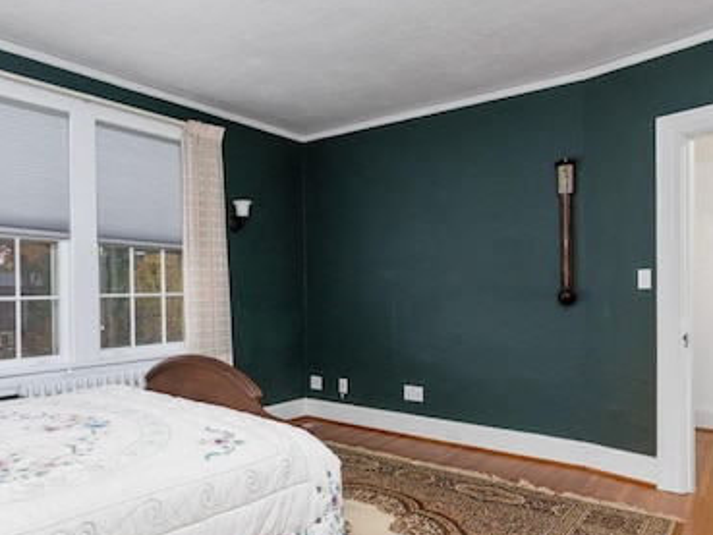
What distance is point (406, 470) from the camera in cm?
351

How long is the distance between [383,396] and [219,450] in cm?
306

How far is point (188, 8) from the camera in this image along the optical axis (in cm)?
270

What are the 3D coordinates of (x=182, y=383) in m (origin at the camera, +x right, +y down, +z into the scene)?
(-0.90, 0.60, 2.67)

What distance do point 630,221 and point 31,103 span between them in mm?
3670

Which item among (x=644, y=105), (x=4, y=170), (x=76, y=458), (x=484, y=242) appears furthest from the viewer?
(x=484, y=242)

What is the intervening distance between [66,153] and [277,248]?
6.57 feet

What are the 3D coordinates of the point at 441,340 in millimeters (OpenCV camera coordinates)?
(645, 592, 4353)

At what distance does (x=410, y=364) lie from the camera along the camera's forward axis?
4.48 metres

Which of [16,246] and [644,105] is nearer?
[16,246]

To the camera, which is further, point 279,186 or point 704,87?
point 279,186

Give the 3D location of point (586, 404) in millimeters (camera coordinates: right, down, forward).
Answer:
(1481, 914, 3713)

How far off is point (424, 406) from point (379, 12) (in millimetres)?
2891

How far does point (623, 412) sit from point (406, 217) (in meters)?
2.08

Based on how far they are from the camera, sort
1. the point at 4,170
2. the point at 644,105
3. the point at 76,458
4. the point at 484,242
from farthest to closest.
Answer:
the point at 484,242, the point at 644,105, the point at 4,170, the point at 76,458

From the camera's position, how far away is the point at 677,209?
3378mm

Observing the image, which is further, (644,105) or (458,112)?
(458,112)

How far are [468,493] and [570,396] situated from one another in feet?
3.60

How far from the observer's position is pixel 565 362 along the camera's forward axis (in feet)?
12.5

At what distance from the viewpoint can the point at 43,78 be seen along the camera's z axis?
3098 mm

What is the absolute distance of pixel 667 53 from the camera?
3469 mm

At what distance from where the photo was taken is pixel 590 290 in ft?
12.3

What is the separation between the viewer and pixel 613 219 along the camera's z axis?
3654mm
